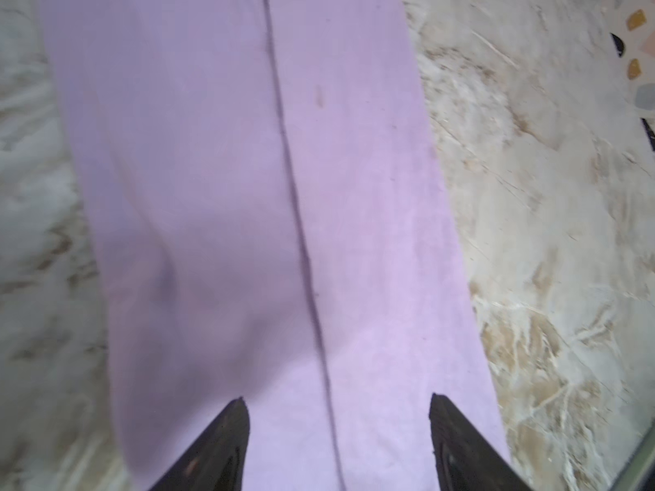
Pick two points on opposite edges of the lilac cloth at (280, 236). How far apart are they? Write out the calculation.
Actual size ≈ 22.4 cm
Opposite edges: (100, 269), (447, 206)
Size in the image = √((447 - 100)² + (269 - 206)²) = 353 px
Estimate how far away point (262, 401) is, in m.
0.151
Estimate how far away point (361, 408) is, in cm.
17.2
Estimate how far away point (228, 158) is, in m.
0.161
